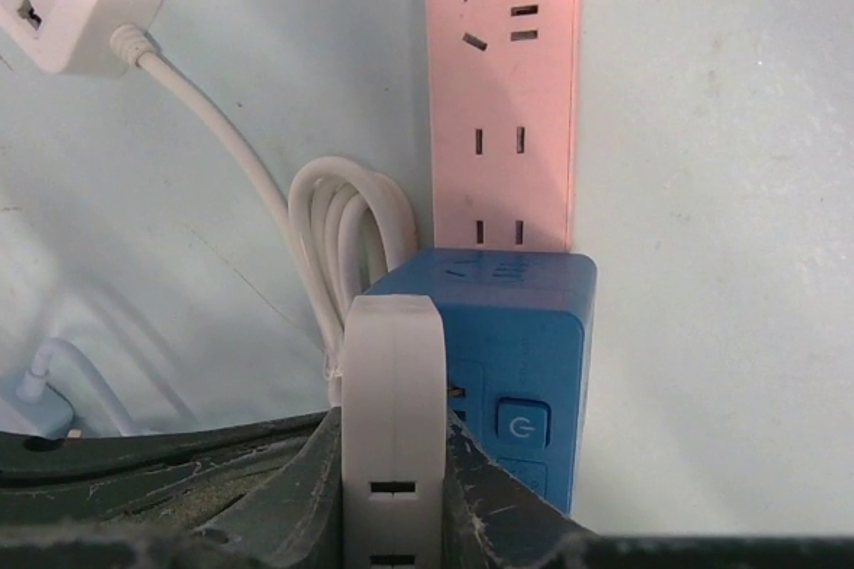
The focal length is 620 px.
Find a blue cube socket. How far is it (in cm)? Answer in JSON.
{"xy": [513, 297], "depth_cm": 15.7}
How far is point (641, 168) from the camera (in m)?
0.205
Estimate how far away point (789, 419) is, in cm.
21.7
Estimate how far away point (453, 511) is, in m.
0.095
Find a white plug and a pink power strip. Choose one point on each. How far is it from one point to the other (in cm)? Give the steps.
White plug: at (61, 29), depth: about 22.3 cm
Pink power strip: at (505, 42), depth: about 17.9 cm
Difference across the image: about 15.6 cm
Depth difference = 22.3 - 17.9 = 4.4 cm
Total distance = sqrt(difference across the image^2 + depth difference^2) = sqrt(15.6^2 + 4.4^2) = 16.2 cm
